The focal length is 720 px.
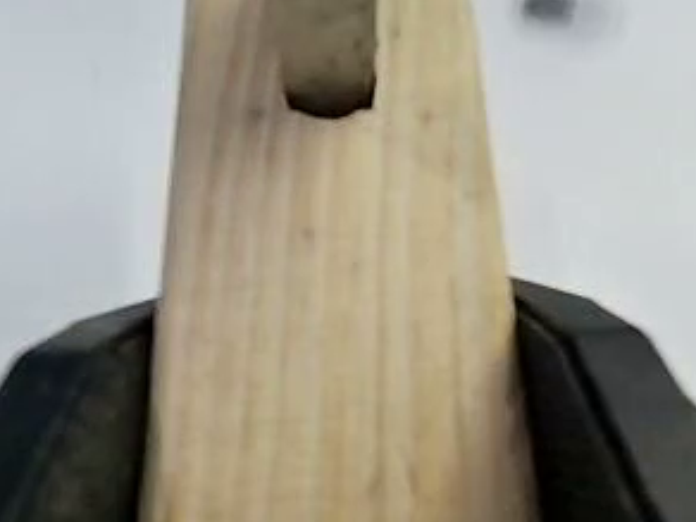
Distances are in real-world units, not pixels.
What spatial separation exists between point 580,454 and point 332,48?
0.162 ft

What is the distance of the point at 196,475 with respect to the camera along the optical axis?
0.231ft

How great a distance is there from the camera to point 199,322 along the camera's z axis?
0.254 ft

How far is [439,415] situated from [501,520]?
0.45 inches

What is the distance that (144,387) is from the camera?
0.08 meters

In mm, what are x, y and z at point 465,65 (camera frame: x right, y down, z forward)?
(15, -26, 98)

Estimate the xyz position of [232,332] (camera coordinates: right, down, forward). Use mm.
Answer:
(-13, 8, 77)

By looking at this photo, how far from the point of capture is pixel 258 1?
0.321 feet

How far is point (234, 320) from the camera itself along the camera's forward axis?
0.08m

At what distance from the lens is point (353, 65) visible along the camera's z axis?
84mm

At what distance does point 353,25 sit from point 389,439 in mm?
44

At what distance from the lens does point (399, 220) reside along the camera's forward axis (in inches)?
3.36

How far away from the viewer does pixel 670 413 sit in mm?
64

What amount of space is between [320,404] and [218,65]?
0.154 feet

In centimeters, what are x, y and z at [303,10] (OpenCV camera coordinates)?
(-0.5, -2.7, 7.7)

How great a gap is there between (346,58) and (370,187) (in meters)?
0.01

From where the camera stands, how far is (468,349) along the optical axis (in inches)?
3.10
